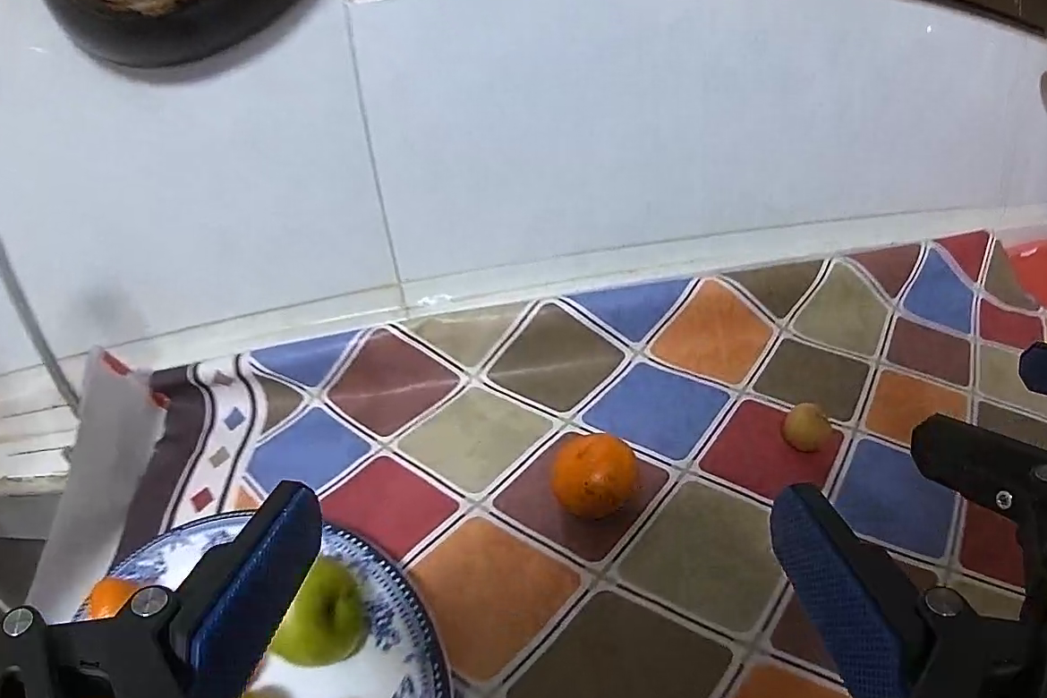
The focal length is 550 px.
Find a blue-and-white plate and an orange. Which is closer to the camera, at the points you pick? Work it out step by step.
Blue-and-white plate: pixel (395, 689), depth ≈ 17.8 cm
Orange: pixel (594, 471), depth ≈ 24.6 cm
Depths: 17.8 < 24.6
Closer: blue-and-white plate
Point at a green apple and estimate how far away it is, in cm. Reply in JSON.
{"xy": [326, 620], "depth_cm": 18.0}
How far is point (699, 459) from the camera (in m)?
0.283
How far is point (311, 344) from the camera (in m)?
0.337
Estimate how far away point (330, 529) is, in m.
0.247
